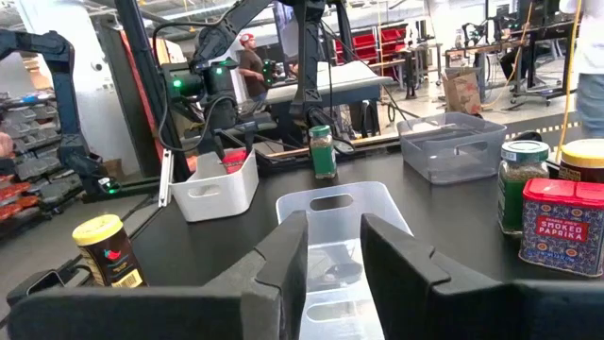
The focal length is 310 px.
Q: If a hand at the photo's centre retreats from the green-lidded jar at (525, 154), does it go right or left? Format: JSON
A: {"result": "left"}
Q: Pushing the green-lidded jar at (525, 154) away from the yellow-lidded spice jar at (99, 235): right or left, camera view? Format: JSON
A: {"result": "right"}
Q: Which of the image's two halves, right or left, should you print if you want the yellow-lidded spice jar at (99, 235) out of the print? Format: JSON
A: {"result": "right"}
